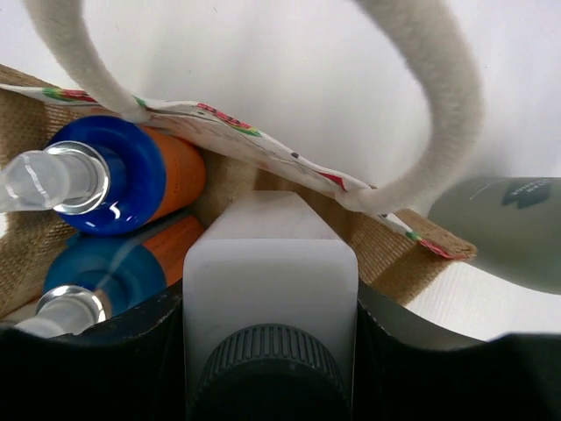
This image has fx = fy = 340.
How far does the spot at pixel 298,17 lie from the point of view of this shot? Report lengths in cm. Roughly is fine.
Close to 28 centimetres.
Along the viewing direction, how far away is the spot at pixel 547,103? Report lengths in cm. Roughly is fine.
Depth: 29 centimetres.
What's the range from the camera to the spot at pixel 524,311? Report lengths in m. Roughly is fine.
That's 0.32 metres.
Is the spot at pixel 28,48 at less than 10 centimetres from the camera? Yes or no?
No
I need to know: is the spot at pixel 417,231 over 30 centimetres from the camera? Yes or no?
No
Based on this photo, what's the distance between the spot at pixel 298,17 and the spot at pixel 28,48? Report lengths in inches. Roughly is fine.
Close to 9 inches.
